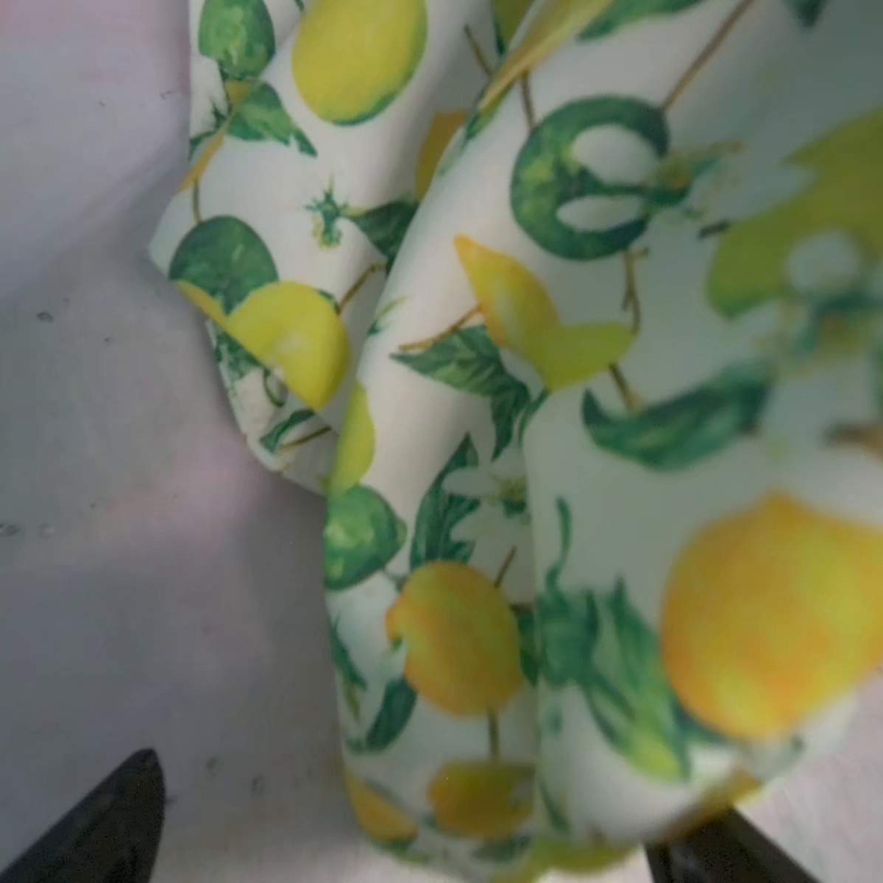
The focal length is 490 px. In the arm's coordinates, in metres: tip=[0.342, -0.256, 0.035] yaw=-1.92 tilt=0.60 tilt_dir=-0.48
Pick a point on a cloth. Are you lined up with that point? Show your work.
Cloth: at (630, 179)
Spot straight below the gripper: (381, 726)
Gap right in the picture ≈ 0.030 m
Gap up in the picture ≈ 0.087 m
Picture right, in the arm's axes = (cos(yaw), sin(yaw)) = (cos(-1.92), sin(-1.92)) = (-0.342, -0.940)
Picture up, in the arm's axes = (-sin(yaw), cos(yaw)) = (0.940, -0.342)
Move = gap right × picture right + gap up × picture up = 0.030 × (-0.342, -0.940) + 0.087 × (0.940, -0.342) = (0.072, -0.058) m
Target = tip + move = (0.342, -0.256) + (0.072, -0.058) = (0.414, -0.314) m
Length of the move = √(0.072² + (-0.058)²) = 0.092 m
Lined up (within 0.02 m)? 0.092 ≥ 0.02, so no
